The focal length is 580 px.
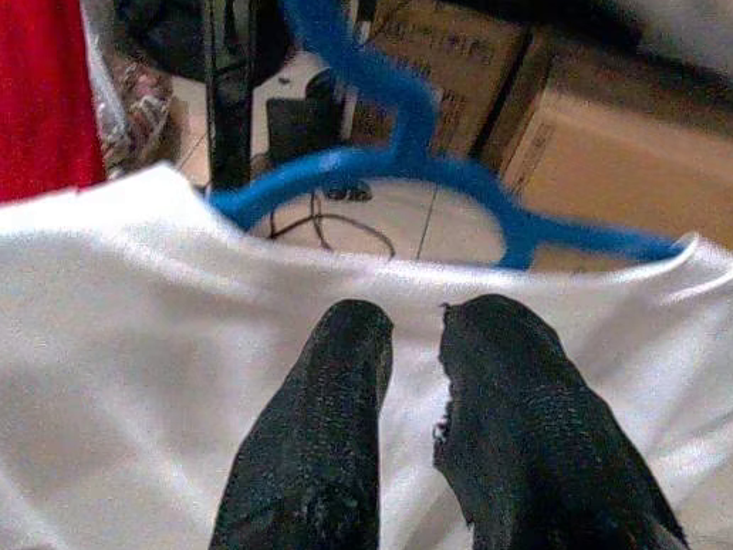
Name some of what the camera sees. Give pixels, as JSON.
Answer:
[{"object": "blue hanger", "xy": [411, 155]}]

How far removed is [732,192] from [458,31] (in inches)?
22.45

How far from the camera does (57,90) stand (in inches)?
21.40

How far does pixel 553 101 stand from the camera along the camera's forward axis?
92.5 cm

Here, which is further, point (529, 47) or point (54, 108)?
point (529, 47)

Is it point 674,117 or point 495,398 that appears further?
point 674,117

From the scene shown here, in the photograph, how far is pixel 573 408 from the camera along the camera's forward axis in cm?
6.5

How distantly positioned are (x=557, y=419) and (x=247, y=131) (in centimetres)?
109.4

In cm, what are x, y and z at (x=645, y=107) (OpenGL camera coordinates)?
(46.7, 28.0, -93.9)

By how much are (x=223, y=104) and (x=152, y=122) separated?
24.9 centimetres

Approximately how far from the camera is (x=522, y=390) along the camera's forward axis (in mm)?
69

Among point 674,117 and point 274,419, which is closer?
point 274,419

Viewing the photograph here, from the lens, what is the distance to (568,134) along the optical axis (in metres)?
0.92

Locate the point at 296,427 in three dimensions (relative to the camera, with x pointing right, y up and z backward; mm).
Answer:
(-8, -17, -65)

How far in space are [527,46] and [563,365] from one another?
1.22 meters

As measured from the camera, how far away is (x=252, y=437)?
6.7 centimetres

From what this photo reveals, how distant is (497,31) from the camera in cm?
109.4

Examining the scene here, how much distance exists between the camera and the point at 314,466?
60 millimetres
